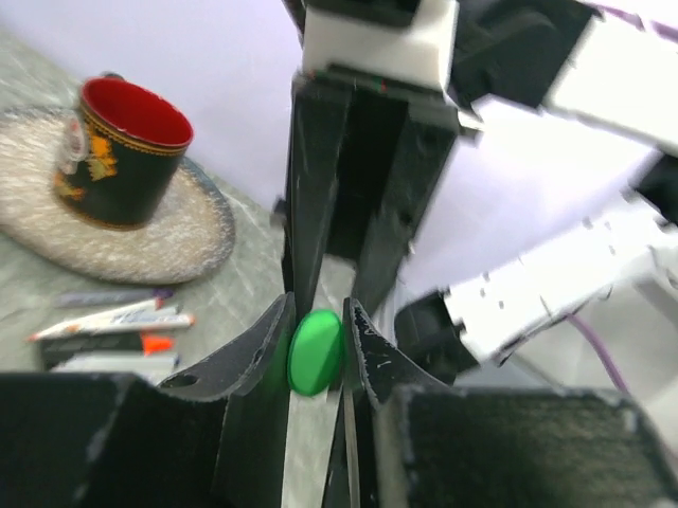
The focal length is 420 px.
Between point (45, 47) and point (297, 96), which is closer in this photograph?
point (297, 96)

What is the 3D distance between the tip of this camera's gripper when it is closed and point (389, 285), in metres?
0.038

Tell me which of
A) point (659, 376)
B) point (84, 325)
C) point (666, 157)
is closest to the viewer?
point (84, 325)

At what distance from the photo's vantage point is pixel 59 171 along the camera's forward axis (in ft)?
1.271

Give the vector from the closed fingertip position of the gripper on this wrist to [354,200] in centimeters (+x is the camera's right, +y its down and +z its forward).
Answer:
(1.4, -4.4, 4.3)

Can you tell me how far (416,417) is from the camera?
33 mm

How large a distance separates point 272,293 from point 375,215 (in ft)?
1.190

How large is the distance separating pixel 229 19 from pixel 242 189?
249mm

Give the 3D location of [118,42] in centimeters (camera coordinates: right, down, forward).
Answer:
(-32.0, -31.3, 59.9)

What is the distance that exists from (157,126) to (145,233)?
114 millimetres

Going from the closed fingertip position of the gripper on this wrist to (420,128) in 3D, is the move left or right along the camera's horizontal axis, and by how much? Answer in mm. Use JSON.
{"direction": "right", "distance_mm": 36}

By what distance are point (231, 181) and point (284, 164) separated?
9.6 cm

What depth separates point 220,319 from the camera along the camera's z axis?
436mm

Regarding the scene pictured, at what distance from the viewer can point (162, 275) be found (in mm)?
412

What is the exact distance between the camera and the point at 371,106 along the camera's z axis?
0.531 ft

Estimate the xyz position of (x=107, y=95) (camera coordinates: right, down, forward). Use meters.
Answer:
(-0.222, -0.155, 0.396)

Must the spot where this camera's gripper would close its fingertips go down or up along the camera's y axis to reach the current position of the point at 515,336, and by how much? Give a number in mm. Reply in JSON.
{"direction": "down", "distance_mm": 55}

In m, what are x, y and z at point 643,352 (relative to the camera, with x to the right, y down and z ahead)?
(0.620, 0.195, 0.831)

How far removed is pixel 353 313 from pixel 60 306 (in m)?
0.315

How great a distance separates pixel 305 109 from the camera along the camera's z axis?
0.514ft

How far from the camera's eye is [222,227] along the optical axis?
20.56 inches

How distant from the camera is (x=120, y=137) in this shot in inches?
13.91

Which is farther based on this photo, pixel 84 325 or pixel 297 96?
pixel 84 325

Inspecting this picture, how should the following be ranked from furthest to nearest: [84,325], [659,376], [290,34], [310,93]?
[659,376] → [290,34] → [84,325] → [310,93]

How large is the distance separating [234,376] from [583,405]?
6.0 cm

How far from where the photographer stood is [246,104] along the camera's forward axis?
2.036 ft

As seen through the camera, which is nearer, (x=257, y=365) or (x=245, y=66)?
(x=257, y=365)
